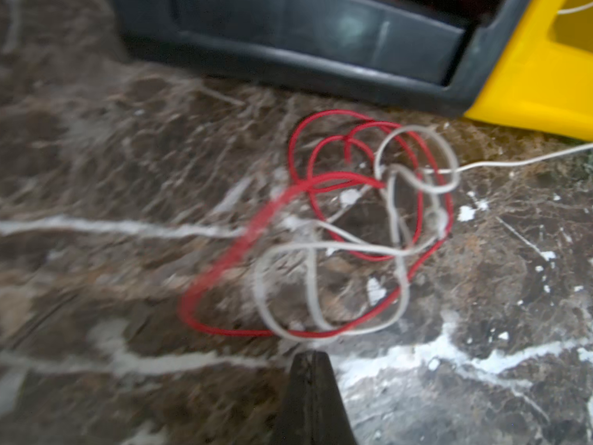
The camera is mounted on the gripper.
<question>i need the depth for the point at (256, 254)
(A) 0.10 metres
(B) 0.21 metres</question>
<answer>A</answer>
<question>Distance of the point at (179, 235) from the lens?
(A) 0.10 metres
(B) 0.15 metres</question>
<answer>A</answer>
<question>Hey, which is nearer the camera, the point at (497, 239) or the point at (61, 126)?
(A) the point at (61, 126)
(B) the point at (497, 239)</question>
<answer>A</answer>
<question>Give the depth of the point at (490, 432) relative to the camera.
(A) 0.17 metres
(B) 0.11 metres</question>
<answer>B</answer>
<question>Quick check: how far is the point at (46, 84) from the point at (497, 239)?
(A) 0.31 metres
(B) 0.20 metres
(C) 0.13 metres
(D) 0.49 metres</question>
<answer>B</answer>
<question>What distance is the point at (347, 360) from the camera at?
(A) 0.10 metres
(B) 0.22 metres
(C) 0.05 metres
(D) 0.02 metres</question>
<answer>A</answer>
